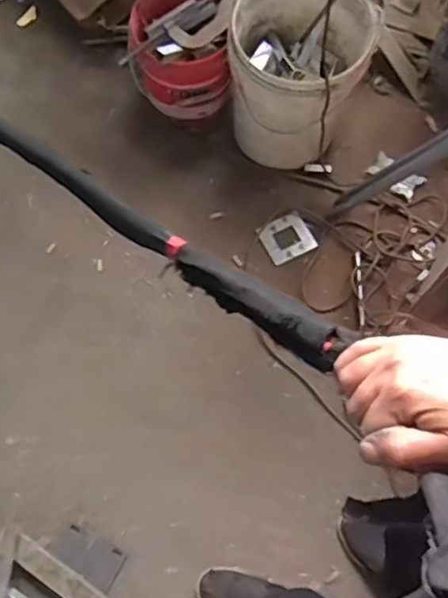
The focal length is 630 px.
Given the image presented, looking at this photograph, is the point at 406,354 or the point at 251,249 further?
the point at 251,249

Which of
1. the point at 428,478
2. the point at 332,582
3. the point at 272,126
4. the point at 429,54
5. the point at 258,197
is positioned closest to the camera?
the point at 428,478

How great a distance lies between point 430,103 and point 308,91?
1.917 ft

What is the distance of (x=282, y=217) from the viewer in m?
1.593

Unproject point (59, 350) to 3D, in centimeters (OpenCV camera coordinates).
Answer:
(-38.8, 12.2, 146.7)

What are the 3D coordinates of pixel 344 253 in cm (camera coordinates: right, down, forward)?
(29.5, -11.0, 155.9)

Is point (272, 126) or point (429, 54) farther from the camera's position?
point (429, 54)

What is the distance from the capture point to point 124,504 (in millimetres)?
1349

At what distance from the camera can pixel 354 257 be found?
5.088 ft

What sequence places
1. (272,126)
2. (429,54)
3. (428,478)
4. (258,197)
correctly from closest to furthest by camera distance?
1. (428,478)
2. (272,126)
3. (258,197)
4. (429,54)

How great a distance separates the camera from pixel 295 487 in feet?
4.386

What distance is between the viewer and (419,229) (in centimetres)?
158.4

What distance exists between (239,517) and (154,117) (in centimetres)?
101.3

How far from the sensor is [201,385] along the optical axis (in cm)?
140.1

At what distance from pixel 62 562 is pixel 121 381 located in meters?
0.402

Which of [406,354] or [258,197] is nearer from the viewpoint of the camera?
[406,354]

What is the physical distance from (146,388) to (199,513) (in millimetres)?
299

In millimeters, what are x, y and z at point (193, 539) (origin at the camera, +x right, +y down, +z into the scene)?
(-64, 511, 1313)

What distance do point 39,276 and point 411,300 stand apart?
897mm

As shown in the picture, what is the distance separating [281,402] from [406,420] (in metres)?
0.969

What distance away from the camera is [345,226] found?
1.591 m

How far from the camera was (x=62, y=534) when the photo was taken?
4.343ft

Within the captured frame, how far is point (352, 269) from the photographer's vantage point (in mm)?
1532
